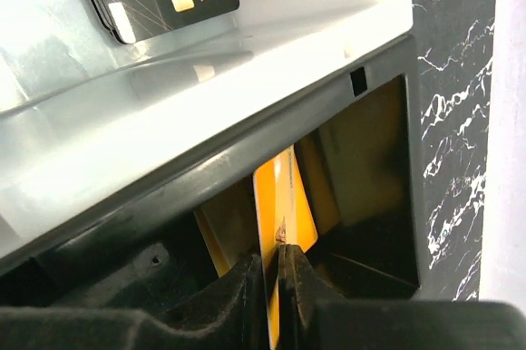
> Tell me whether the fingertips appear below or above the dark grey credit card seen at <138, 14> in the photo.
below
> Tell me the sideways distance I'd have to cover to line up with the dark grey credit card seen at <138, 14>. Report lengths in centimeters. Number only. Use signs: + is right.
-4.4
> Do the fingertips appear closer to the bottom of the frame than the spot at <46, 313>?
no
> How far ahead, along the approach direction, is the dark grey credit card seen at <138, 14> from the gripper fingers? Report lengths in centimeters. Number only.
4.8
